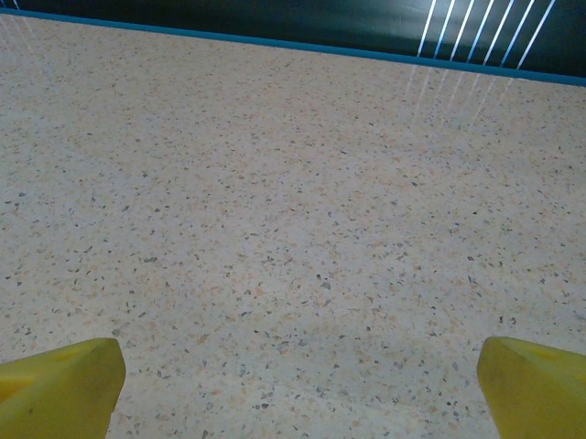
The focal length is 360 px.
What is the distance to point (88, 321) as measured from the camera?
180mm

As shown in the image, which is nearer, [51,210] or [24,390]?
[24,390]

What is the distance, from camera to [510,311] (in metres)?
0.192

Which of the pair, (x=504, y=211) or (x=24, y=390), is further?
(x=504, y=211)

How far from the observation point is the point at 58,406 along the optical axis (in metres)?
0.071

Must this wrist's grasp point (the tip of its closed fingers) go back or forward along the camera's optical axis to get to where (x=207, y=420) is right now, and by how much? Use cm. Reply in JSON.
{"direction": "forward", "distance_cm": 6.1}

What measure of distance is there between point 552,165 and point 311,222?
199 mm

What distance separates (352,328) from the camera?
0.183 metres

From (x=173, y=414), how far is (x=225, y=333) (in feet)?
0.136

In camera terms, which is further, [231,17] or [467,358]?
[231,17]

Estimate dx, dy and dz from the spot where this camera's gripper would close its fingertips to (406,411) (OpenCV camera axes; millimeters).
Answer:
(49, 50, 66)

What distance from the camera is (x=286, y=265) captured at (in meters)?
0.207

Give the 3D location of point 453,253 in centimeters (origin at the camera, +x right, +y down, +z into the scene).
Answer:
(9.6, 1.9, 21.6)

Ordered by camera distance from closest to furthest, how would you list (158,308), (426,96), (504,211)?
(158,308), (504,211), (426,96)

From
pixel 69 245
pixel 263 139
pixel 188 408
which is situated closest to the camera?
pixel 188 408

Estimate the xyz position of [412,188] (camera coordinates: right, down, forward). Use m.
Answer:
(0.083, -0.024, 0.251)

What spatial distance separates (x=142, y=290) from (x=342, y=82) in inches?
10.23

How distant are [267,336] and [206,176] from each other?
12.4 cm

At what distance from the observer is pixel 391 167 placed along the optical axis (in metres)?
0.265

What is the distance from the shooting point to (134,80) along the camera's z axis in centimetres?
33.2

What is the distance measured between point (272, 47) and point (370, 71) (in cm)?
11.0

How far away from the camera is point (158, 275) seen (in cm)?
19.9

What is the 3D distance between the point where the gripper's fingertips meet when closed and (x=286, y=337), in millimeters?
89

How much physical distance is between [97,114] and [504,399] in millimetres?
327

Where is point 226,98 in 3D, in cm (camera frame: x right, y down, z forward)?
(-6.0, -11.1, 31.7)

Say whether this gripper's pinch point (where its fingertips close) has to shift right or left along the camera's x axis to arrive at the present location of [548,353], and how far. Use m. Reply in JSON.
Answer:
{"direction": "right", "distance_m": 0.055}

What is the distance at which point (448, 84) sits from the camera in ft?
1.136
